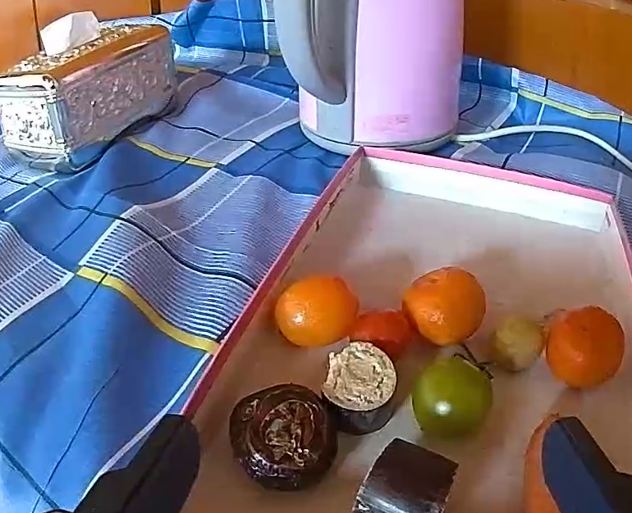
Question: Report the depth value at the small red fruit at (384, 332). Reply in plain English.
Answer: 8.6 in.

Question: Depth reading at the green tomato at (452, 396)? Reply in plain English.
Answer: Around 7.3 in.

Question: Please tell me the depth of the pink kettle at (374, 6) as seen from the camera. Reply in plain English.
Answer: About 13.2 in.

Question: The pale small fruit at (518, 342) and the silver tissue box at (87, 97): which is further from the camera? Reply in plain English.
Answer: The silver tissue box lies farther out.

